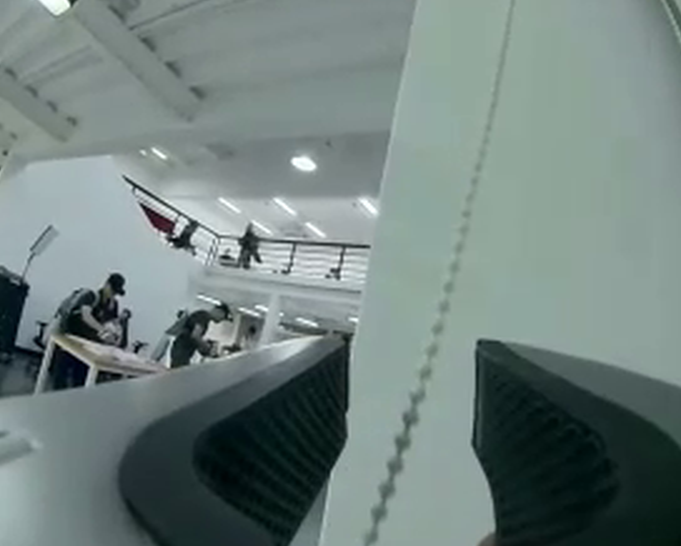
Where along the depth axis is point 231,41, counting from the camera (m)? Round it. About 1.6 m.
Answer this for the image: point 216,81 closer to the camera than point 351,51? Nope.
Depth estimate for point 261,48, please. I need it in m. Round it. About 1.6 m.
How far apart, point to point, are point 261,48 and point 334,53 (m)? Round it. About 0.4 m.
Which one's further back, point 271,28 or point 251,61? Point 251,61.
